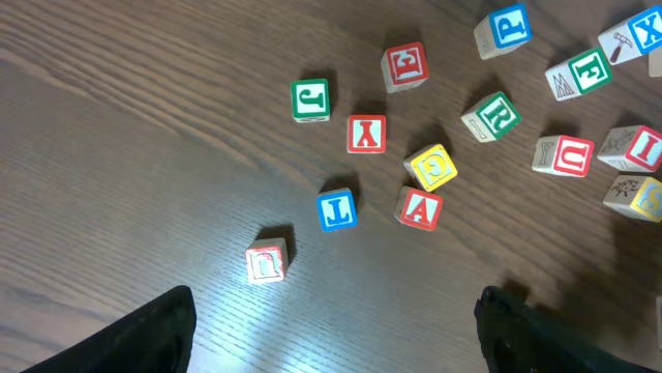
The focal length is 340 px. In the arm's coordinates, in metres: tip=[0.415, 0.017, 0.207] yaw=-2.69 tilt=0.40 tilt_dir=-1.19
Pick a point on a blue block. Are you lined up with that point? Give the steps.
Blue block: pixel (336, 208)
Where the gripper would land: (325, 215)
Gap right in the image ≈ 0.010 m
Gap up in the image ≈ 0.006 m
Image right, in the arm's axes = (cos(yaw), sin(yaw)) = (cos(-2.69), sin(-2.69)) = (-0.900, -0.436)
Image up, in the arm's axes = (-sin(yaw), cos(yaw)) = (0.436, -0.900)
Move = gap right × image right + gap up × image up = 0.010 × (-0.900, -0.436) + 0.006 × (0.436, -0.900) = (-0.006, -0.010) m
Target = tip + move = (0.415, 0.017) + (-0.006, -0.010) = (0.409, 0.007) m
Length of the move = √((-0.006)² + (-0.010)²) = 0.012 m
Lined up (within 0.02 m)? 0.012 < 0.02, so yes
